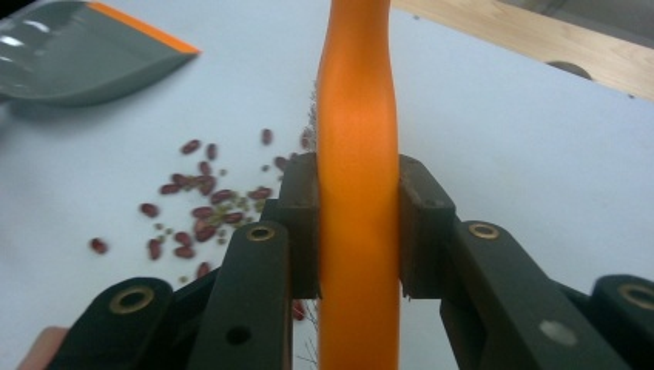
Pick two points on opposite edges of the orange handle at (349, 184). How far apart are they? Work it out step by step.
Real span ~ 1.8 cm
Endpoints: (320, 185), (397, 184)
Span in the image = sqrt((397 - 320)**2 + (185 - 184)**2) = 77 px
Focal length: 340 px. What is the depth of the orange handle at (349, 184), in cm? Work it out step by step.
Depth = focal length * real span / span in the image = 340 * 1.8 / 77 = 7.9 cm
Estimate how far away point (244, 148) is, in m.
0.276
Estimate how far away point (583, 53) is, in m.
0.329
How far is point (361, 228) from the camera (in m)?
0.075
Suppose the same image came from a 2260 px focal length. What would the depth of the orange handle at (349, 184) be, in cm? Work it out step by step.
Depth = focal length * real span / span in the image = 2260 * 1.8 / 77 = 52.8 cm
